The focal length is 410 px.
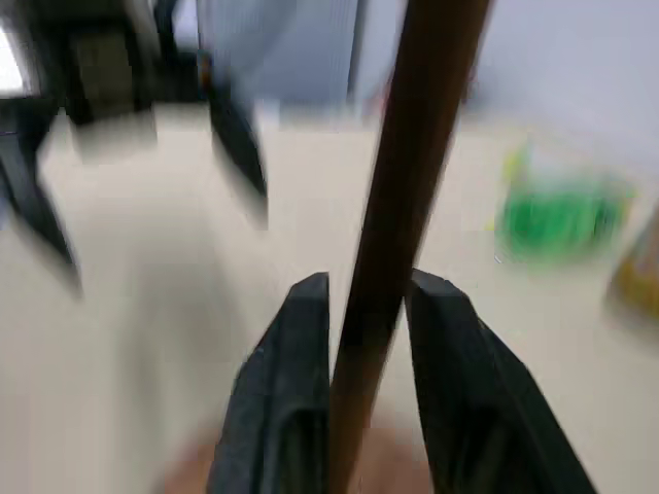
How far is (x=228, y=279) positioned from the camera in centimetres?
30.6

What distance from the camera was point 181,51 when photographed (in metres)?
0.18

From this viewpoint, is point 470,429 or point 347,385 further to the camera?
point 347,385

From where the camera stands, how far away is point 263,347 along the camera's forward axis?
68mm

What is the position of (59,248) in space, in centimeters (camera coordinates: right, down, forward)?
(-10.1, 0.1, 15.3)

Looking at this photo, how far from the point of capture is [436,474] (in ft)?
0.23

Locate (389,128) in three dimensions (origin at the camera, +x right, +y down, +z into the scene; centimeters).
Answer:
(1.1, -2.1, 7.2)

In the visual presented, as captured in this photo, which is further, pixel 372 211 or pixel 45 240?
pixel 45 240

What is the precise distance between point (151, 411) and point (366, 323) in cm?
17.4

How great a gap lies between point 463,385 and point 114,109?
0.17 metres

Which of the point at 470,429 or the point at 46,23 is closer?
the point at 470,429

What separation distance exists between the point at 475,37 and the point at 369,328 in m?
0.06

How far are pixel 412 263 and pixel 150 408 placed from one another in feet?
0.62

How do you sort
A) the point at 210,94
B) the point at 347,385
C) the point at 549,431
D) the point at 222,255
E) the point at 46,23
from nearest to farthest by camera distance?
the point at 549,431
the point at 347,385
the point at 46,23
the point at 210,94
the point at 222,255

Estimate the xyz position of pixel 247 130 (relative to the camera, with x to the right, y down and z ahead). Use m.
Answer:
(-0.036, -0.054, 0.189)

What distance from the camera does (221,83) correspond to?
0.19m

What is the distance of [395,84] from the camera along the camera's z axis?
70 millimetres

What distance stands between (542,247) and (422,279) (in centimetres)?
32.6

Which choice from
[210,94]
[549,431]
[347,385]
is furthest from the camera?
[210,94]

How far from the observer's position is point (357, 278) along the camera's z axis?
0.09m

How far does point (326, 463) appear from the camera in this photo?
62 millimetres

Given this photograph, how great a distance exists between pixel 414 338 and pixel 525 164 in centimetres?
50.1

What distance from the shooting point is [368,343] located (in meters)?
0.09
